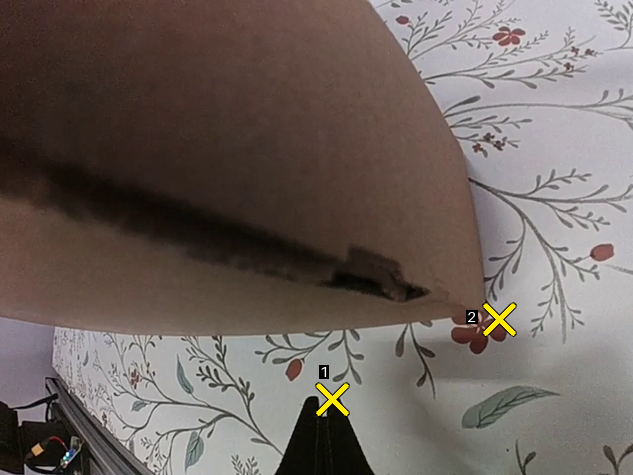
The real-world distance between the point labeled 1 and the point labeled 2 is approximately 58 mm.
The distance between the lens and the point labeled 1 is 88 mm.
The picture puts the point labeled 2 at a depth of 95 mm.
